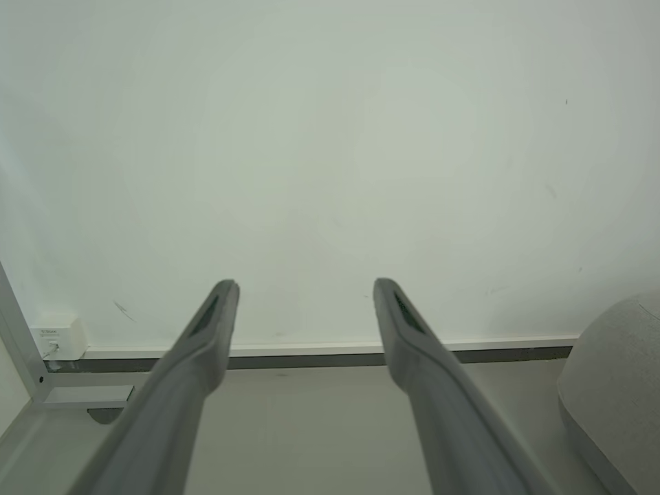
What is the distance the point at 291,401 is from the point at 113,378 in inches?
14.73

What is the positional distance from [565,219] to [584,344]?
0.25m

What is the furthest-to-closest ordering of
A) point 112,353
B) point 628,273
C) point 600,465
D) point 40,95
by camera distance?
1. point 628,273
2. point 112,353
3. point 600,465
4. point 40,95

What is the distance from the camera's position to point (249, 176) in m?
0.57

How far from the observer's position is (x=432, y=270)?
27.76 inches

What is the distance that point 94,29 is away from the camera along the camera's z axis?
0.44 meters

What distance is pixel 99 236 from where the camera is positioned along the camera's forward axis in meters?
0.57

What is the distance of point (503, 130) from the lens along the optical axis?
0.60 meters

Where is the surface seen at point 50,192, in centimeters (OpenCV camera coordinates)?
(-48.2, -9.4, 52.2)

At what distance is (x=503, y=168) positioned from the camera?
2.076ft

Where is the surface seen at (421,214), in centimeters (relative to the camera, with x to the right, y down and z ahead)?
(16.8, -6.1, 64.9)

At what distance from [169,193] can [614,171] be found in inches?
32.55

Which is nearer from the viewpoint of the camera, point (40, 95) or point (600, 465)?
point (40, 95)

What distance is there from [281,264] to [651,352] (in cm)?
56.0

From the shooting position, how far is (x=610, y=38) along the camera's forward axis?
56.1 cm

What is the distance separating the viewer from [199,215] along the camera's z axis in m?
0.58

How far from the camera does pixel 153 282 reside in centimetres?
62.2

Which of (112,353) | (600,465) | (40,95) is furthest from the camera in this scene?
(112,353)

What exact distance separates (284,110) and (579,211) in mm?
603

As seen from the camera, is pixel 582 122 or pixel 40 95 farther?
pixel 582 122

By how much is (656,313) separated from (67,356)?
99.0 centimetres

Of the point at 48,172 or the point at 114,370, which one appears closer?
the point at 48,172

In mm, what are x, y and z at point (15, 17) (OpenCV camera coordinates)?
(-456, -336, 412)
